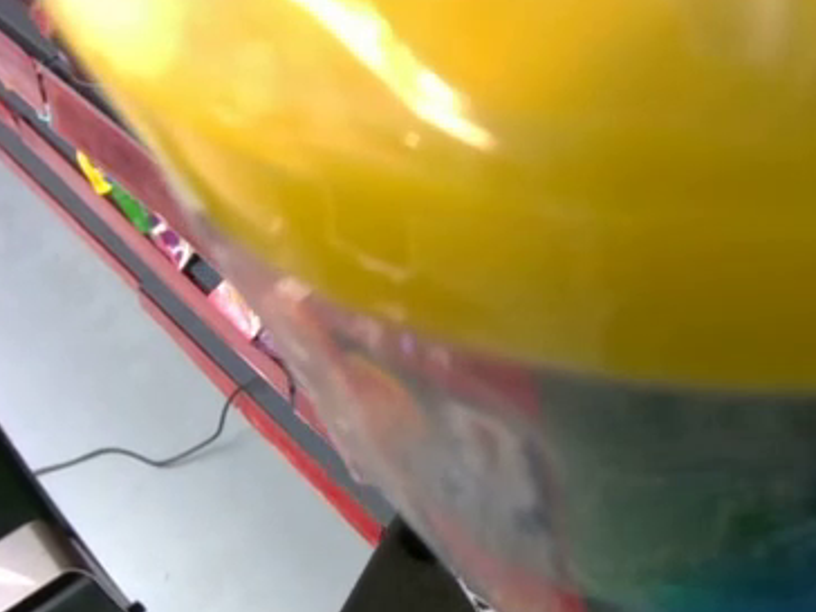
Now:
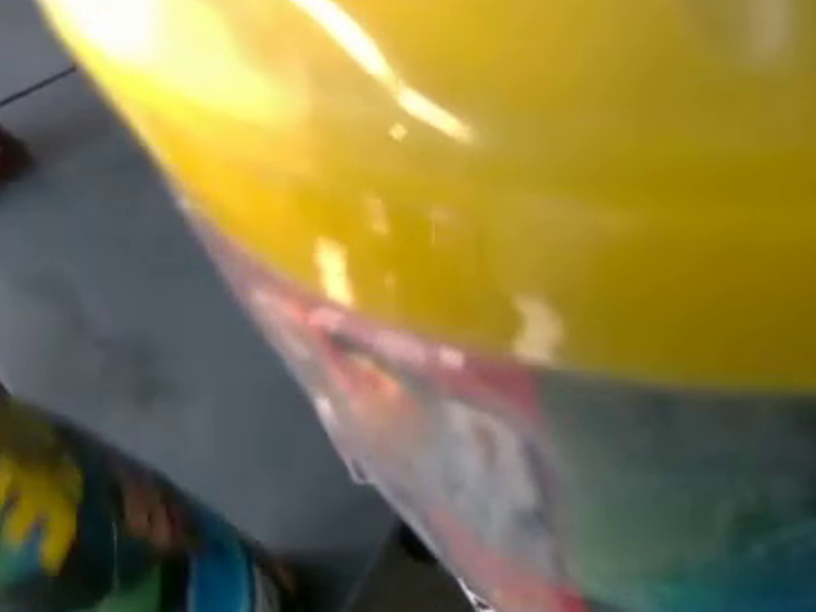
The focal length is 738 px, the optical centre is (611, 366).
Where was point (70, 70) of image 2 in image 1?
out of view
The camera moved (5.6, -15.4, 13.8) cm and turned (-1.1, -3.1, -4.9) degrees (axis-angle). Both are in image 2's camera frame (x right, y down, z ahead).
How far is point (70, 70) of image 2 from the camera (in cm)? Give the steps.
Match in image 1: out of view, so can't triangulate
Depth ≈ 44.4 cm
